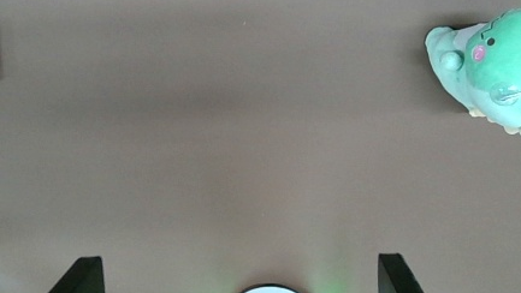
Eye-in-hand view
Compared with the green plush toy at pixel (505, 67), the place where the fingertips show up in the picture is lower.
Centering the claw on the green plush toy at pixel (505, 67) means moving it 243 millimetres right and 52 millimetres up.
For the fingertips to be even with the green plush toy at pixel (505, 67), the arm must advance 297 millimetres.
